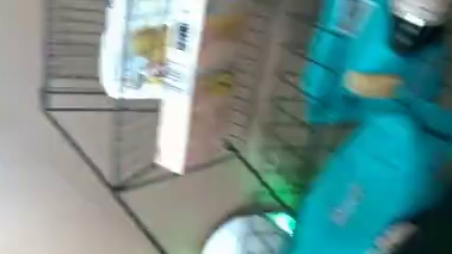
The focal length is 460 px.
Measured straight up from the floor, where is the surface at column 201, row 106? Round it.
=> About 0.20 m
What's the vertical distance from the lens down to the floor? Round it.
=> About 0.52 m
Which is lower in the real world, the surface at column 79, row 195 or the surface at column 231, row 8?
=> The surface at column 79, row 195
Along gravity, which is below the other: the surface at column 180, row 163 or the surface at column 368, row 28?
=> The surface at column 180, row 163
